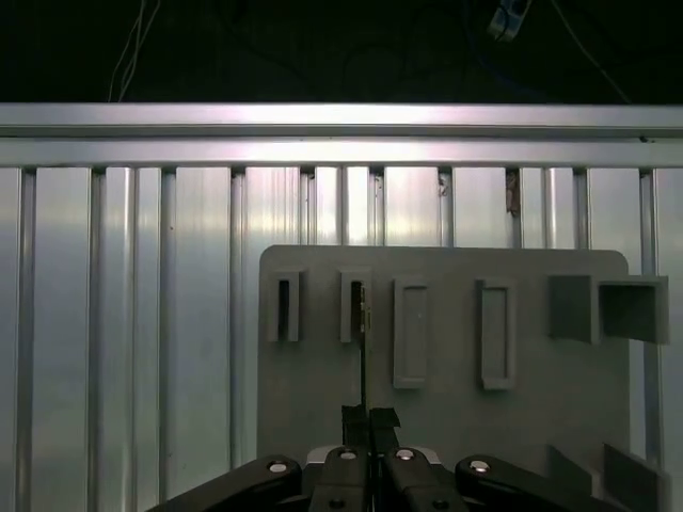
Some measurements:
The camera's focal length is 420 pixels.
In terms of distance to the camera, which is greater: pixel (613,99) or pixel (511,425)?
Pixel (613,99).
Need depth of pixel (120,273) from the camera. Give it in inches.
Pixel (120,273) sits about 9.4 inches away.
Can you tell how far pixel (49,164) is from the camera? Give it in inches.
Maybe 9.5 inches.
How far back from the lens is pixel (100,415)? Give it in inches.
Close to 9.3 inches.
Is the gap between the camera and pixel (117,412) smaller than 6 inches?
no
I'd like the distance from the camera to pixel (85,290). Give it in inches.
Around 9.3 inches.
